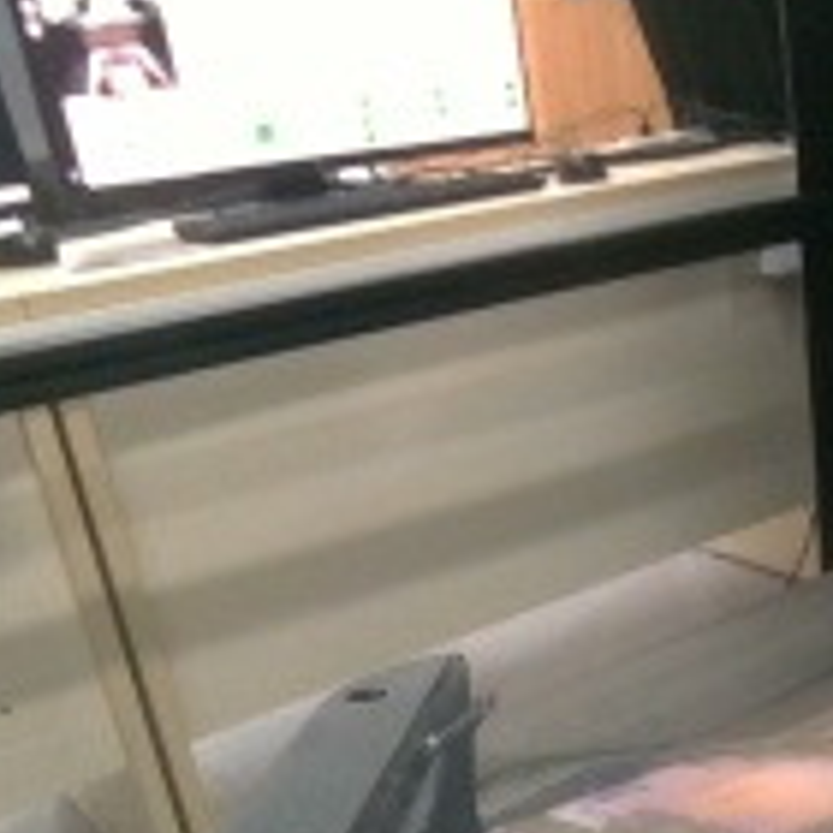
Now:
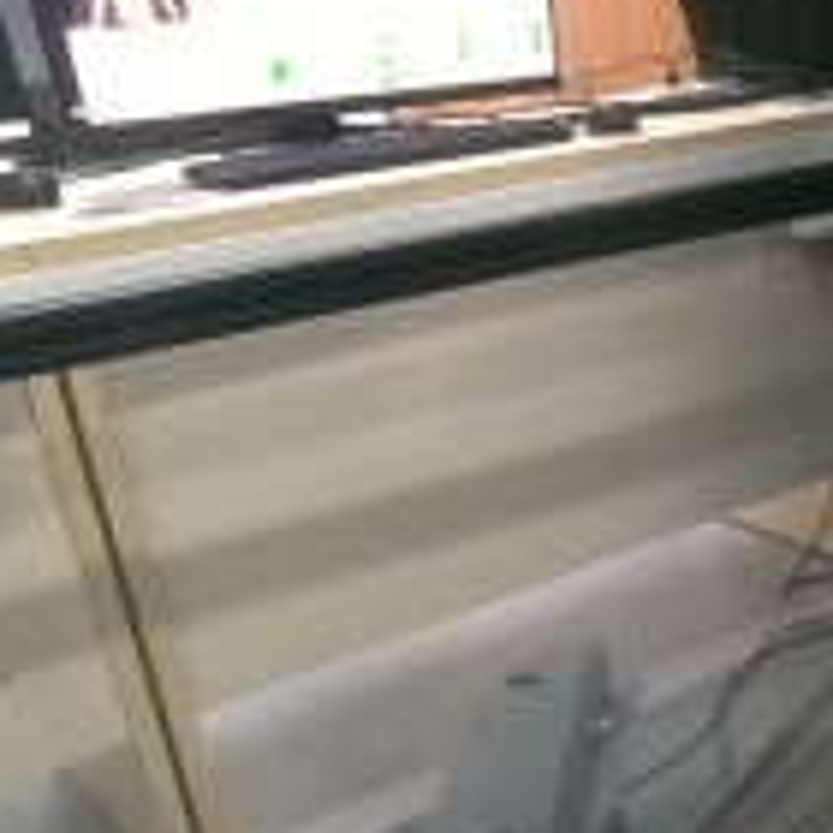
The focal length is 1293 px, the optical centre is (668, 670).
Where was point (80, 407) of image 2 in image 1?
[75, 448]
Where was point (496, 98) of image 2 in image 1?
[475, 152]
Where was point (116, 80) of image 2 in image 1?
[110, 145]
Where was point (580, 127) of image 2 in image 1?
[551, 177]
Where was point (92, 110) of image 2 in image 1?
[87, 172]
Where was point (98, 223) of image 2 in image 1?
[89, 276]
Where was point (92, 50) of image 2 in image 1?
[87, 117]
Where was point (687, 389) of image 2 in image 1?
[661, 422]
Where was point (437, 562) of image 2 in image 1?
[422, 592]
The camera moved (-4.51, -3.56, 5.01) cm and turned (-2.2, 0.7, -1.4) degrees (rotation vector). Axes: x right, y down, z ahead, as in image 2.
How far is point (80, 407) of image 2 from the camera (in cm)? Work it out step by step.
Same point in image 1: (75, 448)
Lens distortion: small
Without the rotation = (75, 448) rotated by (2.2, -0.7, 1.4) degrees = (57, 380)
Parallax in y = 380 - 407 = -27 px
Pixels from centre = 380 - 670 = -290 px
Depth = (focal length · move down - pixels from centre · move ahead) / parallax = (1293 · (-3.56) - (-290) · 5.01) / (-27) = (-4603.08 - (-1452.9)) / (-27) = -3150.18 / (-27) = 116.7 cm
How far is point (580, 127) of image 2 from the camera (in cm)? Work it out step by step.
Same point in image 1: (551, 177)
Lens distortion: small
Without the rotation = (551, 177) rotated by (2.2, -0.7, 1.4) degrees = (546, 116)
Parallax in x = 546 - 580 = -34 px
Pixels from centre = 546 - 668 = -122 px
Depth = (focal length · move right - pixels from centre · move ahead) / parallax = (1293 · (-4.51) - (-122) · 5.01) / (-34) = (-5831.43 - (-611.22)) / (-34) = -5220.21 / (-34) = 153.5 cm
